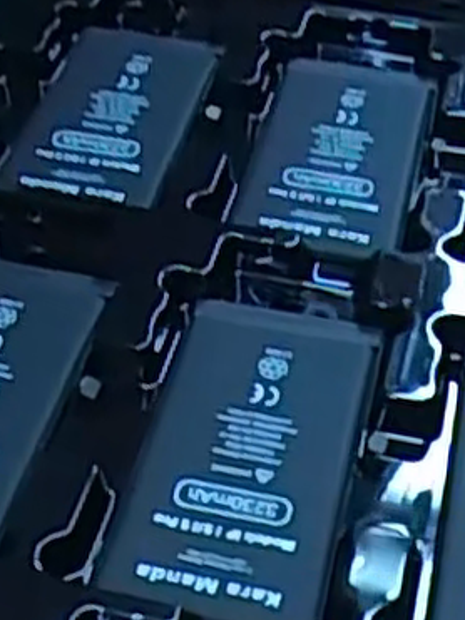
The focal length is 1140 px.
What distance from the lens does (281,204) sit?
29.6 cm

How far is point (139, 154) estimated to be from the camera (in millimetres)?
309

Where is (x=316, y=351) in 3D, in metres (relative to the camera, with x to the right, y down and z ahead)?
(0.019, 0.009, 0.256)

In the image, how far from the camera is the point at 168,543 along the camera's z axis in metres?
0.216

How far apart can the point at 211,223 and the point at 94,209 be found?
0.030 meters

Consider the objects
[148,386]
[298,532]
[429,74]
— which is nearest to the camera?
[298,532]

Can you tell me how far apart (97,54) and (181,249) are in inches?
3.95

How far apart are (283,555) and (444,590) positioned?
31 millimetres

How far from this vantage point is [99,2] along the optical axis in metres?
0.363

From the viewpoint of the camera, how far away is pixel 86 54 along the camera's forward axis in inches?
13.70

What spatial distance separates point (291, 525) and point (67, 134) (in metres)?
0.140

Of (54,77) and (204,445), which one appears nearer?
(204,445)

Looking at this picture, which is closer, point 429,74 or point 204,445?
point 204,445

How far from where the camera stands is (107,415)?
0.792 feet

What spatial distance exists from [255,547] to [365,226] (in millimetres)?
102

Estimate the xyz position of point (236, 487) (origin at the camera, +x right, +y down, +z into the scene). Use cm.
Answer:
(0.1, 3.5, 22.6)

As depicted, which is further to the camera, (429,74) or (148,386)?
(429,74)

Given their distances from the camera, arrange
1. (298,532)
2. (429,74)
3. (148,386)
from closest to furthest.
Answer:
(298,532)
(148,386)
(429,74)

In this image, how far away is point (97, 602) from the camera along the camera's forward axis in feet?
0.653

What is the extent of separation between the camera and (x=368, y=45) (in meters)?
0.356

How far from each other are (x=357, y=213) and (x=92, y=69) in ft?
0.317

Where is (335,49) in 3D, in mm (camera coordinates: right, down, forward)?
(31, -78, 357)

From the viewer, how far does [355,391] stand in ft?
0.811
